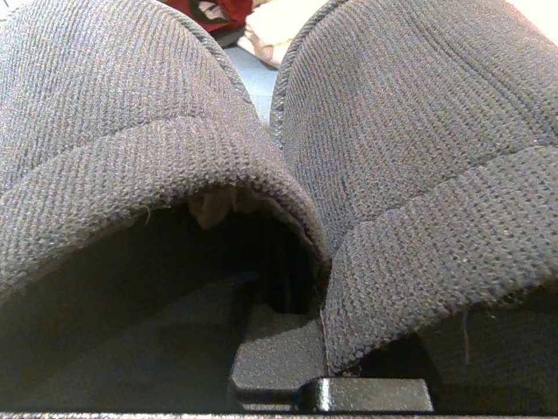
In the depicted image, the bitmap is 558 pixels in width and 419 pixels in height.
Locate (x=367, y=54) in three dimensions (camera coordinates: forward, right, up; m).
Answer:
(0.107, 0.025, 0.044)

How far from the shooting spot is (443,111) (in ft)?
0.273

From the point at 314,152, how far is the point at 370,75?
2.6 centimetres

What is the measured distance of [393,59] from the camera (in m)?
0.100

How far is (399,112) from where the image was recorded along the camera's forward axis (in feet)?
0.299

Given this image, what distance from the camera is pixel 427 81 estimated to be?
0.090 metres

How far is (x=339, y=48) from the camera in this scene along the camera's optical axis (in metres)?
0.116

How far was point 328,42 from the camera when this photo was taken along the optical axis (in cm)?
12.1

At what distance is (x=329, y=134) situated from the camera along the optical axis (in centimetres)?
10.5

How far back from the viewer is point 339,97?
4.26 inches

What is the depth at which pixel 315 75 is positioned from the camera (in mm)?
120

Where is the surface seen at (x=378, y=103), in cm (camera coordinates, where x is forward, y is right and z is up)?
(9.6, 2.6, 2.7)

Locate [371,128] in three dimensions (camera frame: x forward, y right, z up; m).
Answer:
(0.094, 0.023, 0.020)
